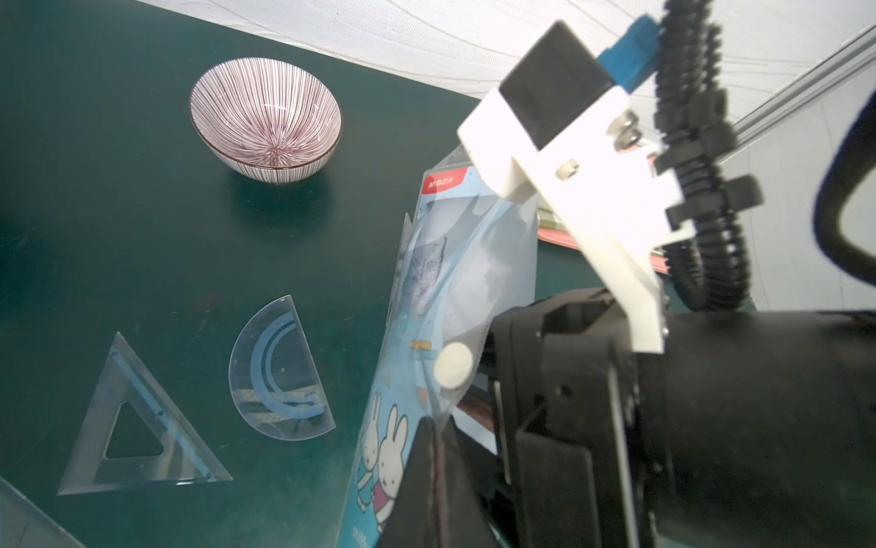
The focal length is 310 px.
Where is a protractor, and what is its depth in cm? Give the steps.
Position in the image: (279, 376)
Endpoints: (251, 317), (294, 440)
Span in the image = √((294 − 251)² + (440 − 317)²) = 130 px
Physical span ≈ 9.2 cm
Distance from the camera = focal length × physical span / span in the image = 310 × 9.2 / 130 = 21.9 cm
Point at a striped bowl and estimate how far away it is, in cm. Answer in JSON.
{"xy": [265, 118], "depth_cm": 29.1}
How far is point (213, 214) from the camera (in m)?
0.263
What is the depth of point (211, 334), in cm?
22.9
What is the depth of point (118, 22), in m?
0.305
